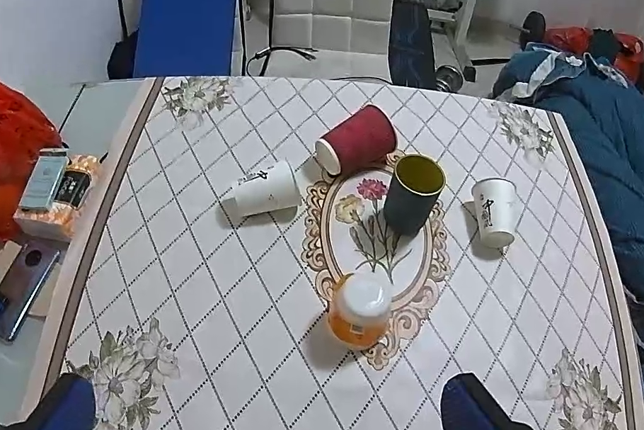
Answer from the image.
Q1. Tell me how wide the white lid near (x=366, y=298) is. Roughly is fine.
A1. 6 centimeters

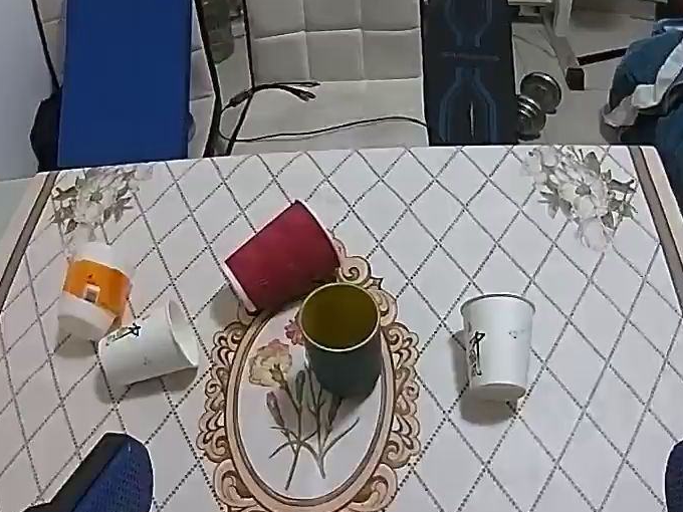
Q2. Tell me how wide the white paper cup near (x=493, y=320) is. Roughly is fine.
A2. 6 centimeters

